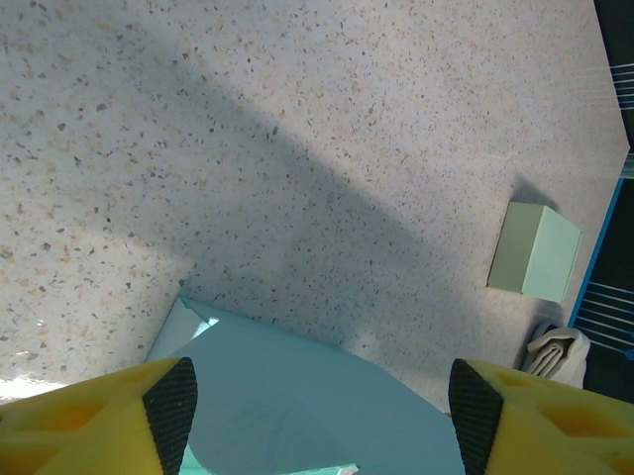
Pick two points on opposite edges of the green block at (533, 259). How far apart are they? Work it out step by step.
Real span ≈ 10.4 cm
Opposite edges: (524, 295), (548, 206)
Apparent span = √((548 - 524)² + (295 - 206)²) = 92 px
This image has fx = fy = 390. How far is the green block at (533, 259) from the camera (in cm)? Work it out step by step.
Distance from the camera = focal length · real span / apparent span = 390 · 10.4 / 92 = 44.1 cm
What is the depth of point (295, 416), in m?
0.142
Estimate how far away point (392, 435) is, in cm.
15.9
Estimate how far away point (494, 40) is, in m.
0.369
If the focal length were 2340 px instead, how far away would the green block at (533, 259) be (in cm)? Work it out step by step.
Distance from the camera = focal length · real span / apparent span = 2340 · 10.4 / 92 = 264.5 cm
